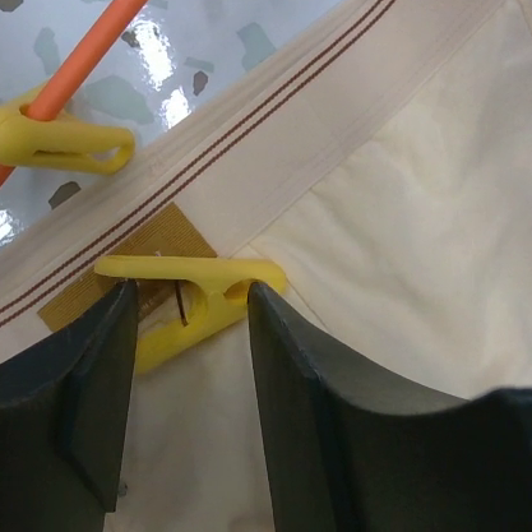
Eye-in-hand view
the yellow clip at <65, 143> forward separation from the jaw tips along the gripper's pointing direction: 20 mm
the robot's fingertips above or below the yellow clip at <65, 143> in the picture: Below
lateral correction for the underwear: Right by 71 mm
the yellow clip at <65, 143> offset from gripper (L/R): Left by 33 mm
